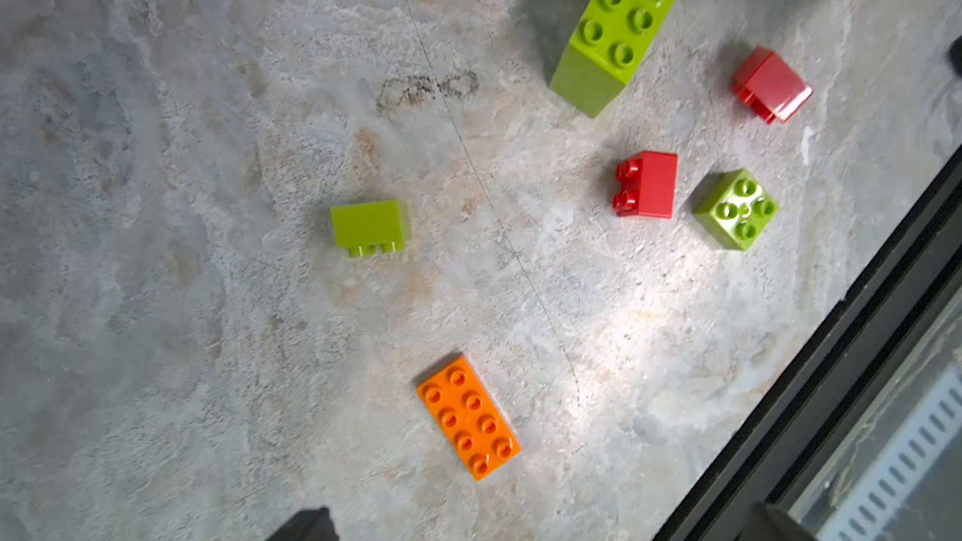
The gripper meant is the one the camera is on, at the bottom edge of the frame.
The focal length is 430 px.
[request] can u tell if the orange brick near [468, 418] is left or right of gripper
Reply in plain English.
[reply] For the orange brick near [468, 418], it's left.
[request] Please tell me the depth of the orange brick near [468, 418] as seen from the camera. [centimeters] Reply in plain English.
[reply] Close to 25 centimeters.
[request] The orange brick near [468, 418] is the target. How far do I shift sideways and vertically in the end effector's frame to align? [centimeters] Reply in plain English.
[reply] Go 4 centimeters left and 9 centimeters down.
